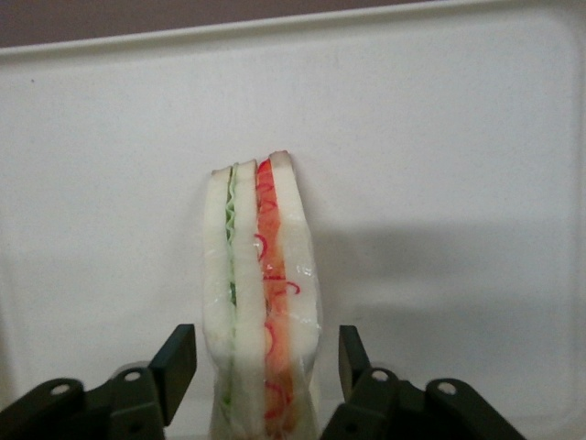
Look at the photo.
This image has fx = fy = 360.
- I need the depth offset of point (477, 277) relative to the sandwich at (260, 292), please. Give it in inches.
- 2.6 inches
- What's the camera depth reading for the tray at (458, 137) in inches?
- 8.0 inches
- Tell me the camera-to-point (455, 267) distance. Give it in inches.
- 8.4 inches
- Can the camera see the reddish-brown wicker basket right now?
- No
